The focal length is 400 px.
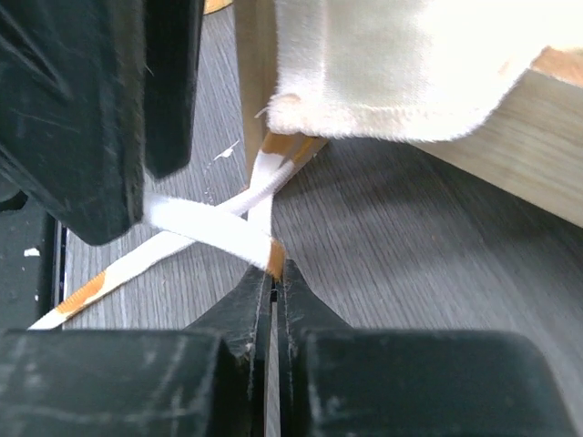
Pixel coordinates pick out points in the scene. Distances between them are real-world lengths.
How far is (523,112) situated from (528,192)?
3.5 cm

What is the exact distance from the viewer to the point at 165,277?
205mm

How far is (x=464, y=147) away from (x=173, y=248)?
0.150m

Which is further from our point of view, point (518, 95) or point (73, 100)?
point (518, 95)

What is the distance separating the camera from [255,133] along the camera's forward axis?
0.187 m

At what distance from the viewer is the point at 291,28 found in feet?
0.407

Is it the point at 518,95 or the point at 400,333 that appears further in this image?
the point at 518,95

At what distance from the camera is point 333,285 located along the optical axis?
206mm

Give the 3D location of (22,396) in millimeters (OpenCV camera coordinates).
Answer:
(-21, 14, 30)

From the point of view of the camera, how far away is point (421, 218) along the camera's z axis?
0.764ft

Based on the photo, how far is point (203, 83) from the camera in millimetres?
302

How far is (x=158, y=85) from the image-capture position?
0.109m

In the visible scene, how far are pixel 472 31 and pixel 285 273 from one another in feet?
0.277

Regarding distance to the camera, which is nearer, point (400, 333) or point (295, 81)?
point (400, 333)

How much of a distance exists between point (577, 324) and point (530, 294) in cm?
2.4

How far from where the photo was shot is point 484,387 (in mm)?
32

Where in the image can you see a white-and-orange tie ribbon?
[207, 223]

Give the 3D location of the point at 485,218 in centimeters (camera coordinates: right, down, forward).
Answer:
(11.4, 0.0, 23.4)
